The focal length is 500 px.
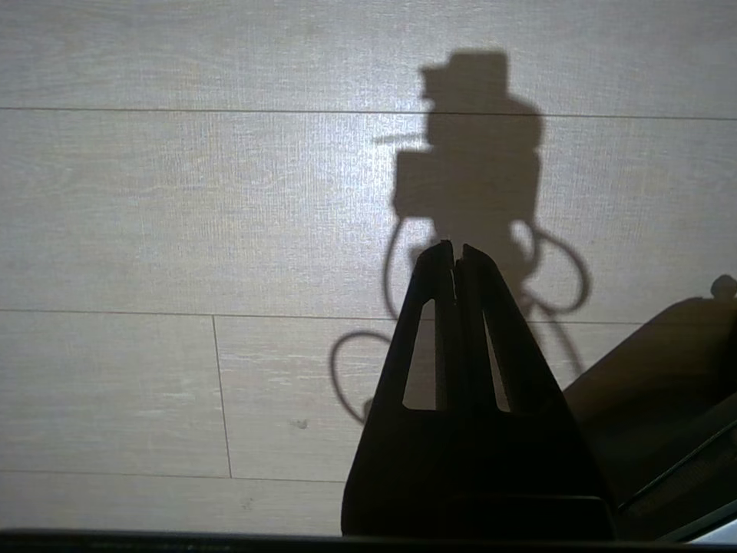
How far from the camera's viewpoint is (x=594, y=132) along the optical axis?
0.432 m

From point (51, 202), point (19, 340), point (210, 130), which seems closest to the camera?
point (210, 130)

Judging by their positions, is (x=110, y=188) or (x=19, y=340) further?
(x=19, y=340)

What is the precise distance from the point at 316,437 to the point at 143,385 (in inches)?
7.74

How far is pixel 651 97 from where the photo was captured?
41.9 centimetres

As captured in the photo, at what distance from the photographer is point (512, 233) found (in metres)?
0.467

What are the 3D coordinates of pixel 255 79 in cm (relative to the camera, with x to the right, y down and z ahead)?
(-9.9, -17.5, 45.2)

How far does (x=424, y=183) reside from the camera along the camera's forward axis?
462 millimetres

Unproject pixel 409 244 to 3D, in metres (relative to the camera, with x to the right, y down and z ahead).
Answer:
(0.041, -0.031, 0.480)

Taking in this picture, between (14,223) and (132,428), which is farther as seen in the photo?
(132,428)

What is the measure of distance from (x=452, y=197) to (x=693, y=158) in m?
0.223

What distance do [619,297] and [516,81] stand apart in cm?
23.1

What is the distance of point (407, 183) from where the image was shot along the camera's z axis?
18.28 inches

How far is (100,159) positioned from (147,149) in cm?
4.7

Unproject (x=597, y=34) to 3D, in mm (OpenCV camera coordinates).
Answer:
(197, -207, 410)

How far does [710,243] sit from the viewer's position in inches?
17.67

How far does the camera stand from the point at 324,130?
0.459m

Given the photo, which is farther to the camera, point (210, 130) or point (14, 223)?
point (14, 223)

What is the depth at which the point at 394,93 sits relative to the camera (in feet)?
1.452

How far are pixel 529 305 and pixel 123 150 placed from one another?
41.5 cm

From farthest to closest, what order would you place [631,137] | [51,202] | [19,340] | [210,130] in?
[19,340], [51,202], [210,130], [631,137]

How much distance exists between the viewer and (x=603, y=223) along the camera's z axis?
455mm

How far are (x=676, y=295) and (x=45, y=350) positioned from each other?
66.0 cm
